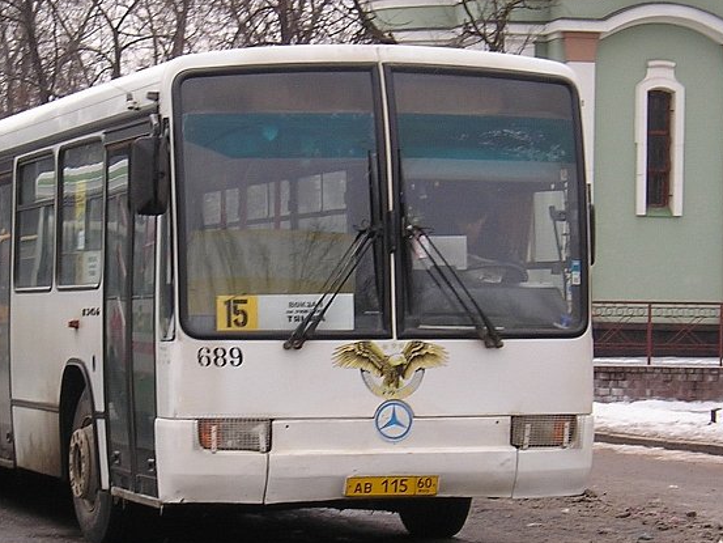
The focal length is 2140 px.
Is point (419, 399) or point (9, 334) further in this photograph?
point (9, 334)

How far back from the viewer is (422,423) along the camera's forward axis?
1192 cm

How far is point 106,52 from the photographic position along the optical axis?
4304 centimetres

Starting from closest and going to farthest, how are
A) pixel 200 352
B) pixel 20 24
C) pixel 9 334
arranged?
pixel 200 352
pixel 9 334
pixel 20 24

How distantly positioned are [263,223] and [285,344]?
68 centimetres

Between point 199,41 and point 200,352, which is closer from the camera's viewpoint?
point 200,352

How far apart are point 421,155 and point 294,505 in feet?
6.90

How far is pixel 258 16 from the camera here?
112ft

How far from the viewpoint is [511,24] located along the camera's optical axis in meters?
39.0

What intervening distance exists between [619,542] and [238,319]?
148 inches

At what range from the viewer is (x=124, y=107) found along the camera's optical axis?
12.6 m

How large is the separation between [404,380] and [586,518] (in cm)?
422

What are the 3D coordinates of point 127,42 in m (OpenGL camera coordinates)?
(-4.75, 4.64, -43.38)

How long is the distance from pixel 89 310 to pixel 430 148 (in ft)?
8.43

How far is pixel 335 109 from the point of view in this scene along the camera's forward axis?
12.0m

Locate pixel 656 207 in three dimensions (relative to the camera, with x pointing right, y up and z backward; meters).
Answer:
(5.60, 1.21, -40.99)

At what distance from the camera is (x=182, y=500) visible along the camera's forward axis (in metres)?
11.7

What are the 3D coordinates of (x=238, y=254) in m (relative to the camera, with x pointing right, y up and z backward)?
(-0.67, 0.09, -11.72)

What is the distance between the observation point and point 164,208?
11.7 m

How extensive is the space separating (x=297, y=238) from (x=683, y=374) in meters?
24.4

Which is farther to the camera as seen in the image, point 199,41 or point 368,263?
point 199,41

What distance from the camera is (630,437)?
2518cm

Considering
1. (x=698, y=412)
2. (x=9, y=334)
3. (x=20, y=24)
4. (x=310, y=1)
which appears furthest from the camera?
(x=20, y=24)
